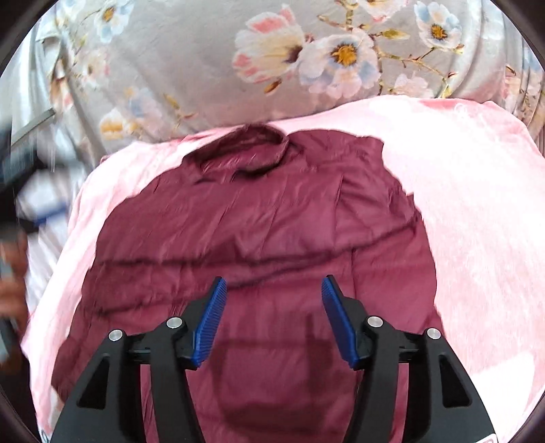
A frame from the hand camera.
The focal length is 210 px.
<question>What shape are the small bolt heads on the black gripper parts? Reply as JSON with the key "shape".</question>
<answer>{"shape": "round"}</answer>
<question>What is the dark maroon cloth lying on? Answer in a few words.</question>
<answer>A pale pink sheet</answer>
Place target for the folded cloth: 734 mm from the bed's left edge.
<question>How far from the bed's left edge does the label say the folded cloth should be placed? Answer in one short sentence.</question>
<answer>The label says it should be placed 734 mm from the bed's left edge.</answer>
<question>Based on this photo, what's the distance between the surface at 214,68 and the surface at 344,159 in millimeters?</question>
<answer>About 397 mm, straight-line.</answer>
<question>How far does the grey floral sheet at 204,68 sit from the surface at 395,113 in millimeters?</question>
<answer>It's about 470 mm.</answer>
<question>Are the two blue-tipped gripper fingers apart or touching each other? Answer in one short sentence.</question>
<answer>The two gripper fingers are apart.</answer>
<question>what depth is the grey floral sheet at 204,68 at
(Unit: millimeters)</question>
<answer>378 mm from the camera.</answer>
